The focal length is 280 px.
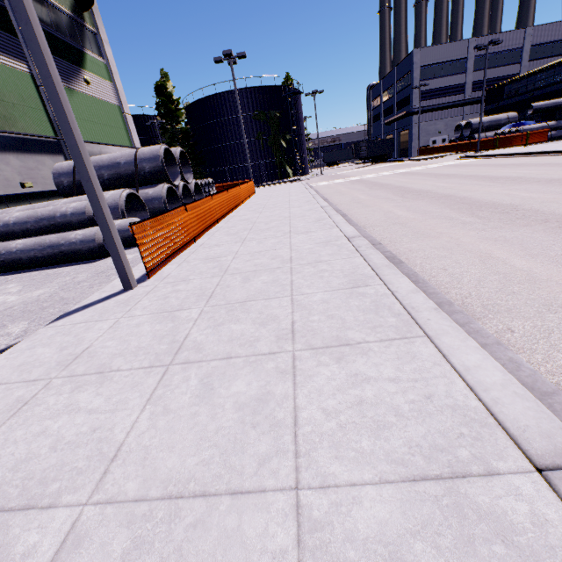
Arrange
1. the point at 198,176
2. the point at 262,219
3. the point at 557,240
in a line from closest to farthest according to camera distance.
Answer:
the point at 557,240
the point at 262,219
the point at 198,176

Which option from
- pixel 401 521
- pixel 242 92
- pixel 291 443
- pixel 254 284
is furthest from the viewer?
pixel 242 92

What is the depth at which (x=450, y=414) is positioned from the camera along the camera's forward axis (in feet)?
6.00

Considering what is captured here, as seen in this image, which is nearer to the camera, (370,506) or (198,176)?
(370,506)

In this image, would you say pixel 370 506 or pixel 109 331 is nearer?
pixel 370 506

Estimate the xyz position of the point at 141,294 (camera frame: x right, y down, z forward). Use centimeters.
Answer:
(-240, 23, 485)

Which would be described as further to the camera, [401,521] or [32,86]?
[32,86]

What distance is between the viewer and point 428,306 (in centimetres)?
302

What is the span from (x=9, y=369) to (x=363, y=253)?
16.8ft

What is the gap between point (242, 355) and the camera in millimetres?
2775

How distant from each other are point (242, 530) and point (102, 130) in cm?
2448

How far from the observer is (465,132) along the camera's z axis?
3712 cm

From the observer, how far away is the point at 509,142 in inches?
1157

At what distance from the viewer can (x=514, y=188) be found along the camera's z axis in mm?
9844

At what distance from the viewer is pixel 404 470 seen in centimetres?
156

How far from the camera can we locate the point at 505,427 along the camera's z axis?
168cm

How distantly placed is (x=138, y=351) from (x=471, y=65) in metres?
60.4

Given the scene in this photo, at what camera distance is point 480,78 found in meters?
43.6

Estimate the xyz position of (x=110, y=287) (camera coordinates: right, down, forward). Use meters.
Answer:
(-3.35, 0.13, 5.50)

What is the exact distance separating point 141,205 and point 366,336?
1257 centimetres

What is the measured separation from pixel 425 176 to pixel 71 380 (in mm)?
20029

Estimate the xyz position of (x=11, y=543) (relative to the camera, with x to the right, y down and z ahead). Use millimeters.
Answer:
(-1452, 1419, 1516)

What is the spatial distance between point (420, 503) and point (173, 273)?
535 cm
